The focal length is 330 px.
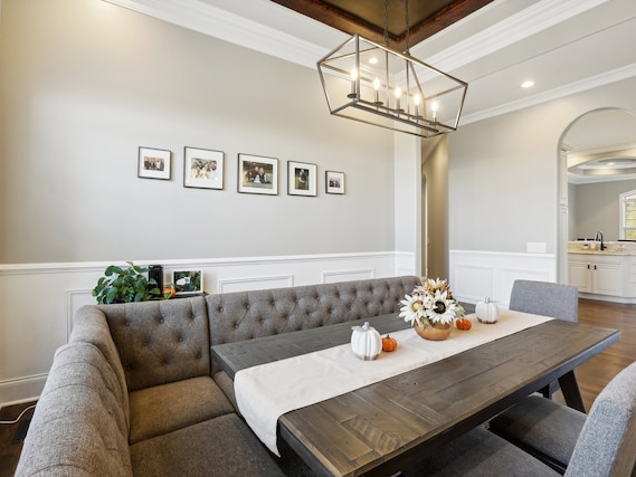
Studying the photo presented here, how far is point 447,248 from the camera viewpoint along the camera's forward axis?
579 cm

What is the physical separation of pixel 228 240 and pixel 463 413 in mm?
2575

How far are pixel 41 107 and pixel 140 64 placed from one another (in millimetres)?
829

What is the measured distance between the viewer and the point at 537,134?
4320mm

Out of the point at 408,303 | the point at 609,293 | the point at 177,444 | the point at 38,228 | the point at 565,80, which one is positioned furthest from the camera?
the point at 609,293

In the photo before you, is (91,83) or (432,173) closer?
(91,83)

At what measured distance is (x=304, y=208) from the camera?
12.0 ft

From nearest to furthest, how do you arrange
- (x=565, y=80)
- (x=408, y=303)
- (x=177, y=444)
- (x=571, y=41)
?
(x=177, y=444) → (x=408, y=303) → (x=571, y=41) → (x=565, y=80)

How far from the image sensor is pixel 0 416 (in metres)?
2.21

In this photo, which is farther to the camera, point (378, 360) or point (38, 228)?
point (38, 228)

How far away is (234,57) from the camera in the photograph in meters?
3.20

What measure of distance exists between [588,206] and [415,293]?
10.2 metres

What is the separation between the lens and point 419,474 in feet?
3.77

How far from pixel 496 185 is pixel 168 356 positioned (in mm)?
4674

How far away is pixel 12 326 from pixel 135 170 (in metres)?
1.45

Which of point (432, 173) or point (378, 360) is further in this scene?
point (432, 173)

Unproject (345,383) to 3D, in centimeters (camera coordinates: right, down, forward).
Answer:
(10, 54, 123)

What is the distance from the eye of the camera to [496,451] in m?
1.21

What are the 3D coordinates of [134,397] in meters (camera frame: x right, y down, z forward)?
(-0.95, 0.82, 1.68)

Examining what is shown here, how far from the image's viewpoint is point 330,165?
153 inches

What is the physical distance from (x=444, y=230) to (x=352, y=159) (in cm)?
282

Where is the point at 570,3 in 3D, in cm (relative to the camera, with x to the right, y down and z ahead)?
(200, -186, 264)

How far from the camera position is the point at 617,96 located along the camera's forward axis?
3.69 metres
